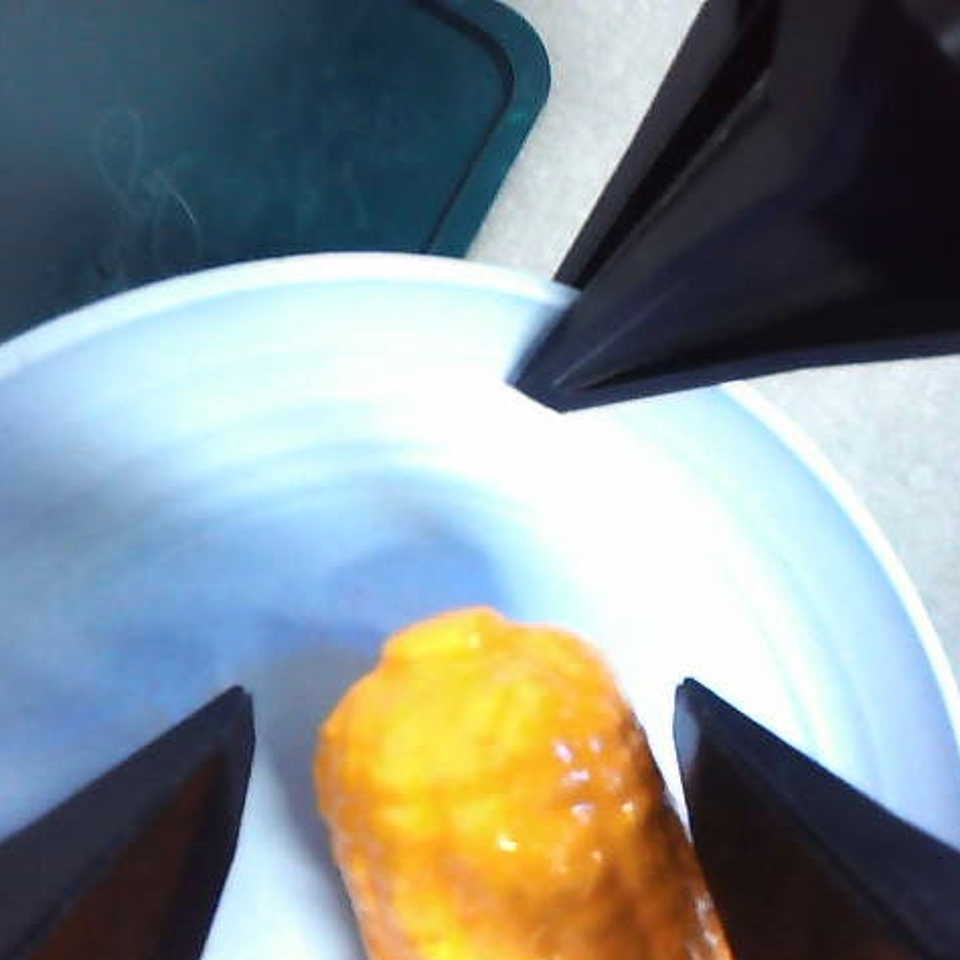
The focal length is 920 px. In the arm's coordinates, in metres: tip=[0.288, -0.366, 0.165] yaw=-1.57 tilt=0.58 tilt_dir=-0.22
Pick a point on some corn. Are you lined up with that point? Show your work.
Corn: at (503, 831)
Where the gripper would land: (474, 708)
Error right in the picture ≈ 0.000 m
Error up in the picture ≈ -0.014 m
Picture right, in the arm's axes = (cos(yaw), sin(yaw)) = (cos(-1.57), sin(-1.57)) = (0.001, -1.000)
Picture up, in the arm's axes = (-sin(yaw), cos(yaw)) = (1.000, 0.001)
Move = error right * picture right + error up * picture up = 0.000 * (0.001, -1.000) + (-0.014) * (1.000, 0.001) = (-0.014, 0.000) m
Goal = tip + move = (0.288, -0.366) + (-0.014, 0.000) = (0.274, -0.366) m
Length of the move = sqrt((-0.014)^2 + 0.000^2) = 0.014 m
Lined up (within 0.02 m)? 0.014 < 0.02, so yes
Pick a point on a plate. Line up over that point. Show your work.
Plate: at (110, 588)
Where the gripper would land: (474, 708)
Error right in the picture ≈ -0.056 m
Error up in the picture ≈ 0.018 m
Picture right, in the arm's axes = (cos(yaw), sin(yaw)) = (cos(-1.57), sin(-1.57)) = (0.001, -1.000)
Picture up, in the arm's axes = (-sin(yaw), cos(yaw)) = (1.000, 0.001)
Move = error right * picture right + error up * picture up = -0.056 * (0.001, -1.000) + 0.018 * (1.000, 0.001) = (0.018, 0.056) m
Goal = tip + move = (0.288, -0.366) + (0.018, 0.056) = (0.306, -0.310) m
Length of the move = sqrt(0.018^2 + 0.056^2) = 0.059 m
Lined up to begin with (within 0.02 m)? 0.059 >= 0.02, so no
